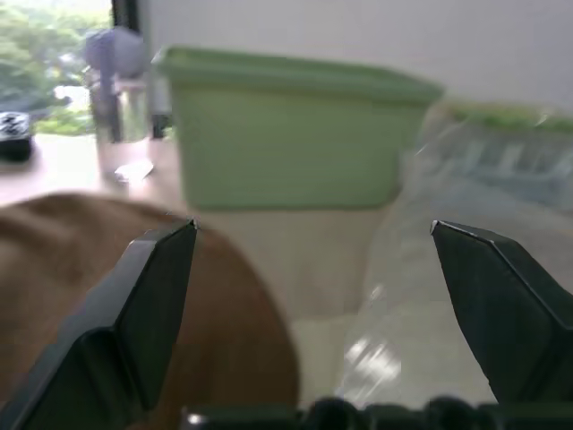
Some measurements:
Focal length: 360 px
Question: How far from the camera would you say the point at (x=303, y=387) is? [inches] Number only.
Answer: 6.6

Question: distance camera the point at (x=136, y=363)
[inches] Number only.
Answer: 2.6

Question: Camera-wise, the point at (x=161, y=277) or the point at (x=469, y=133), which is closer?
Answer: point at (x=161, y=277)

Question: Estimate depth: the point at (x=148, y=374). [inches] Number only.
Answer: 2.7

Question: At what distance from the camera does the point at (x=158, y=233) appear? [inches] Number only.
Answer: 3.5

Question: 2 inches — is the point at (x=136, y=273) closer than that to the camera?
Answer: Nope

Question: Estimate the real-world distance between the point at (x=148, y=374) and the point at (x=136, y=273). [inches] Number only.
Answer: 0.8

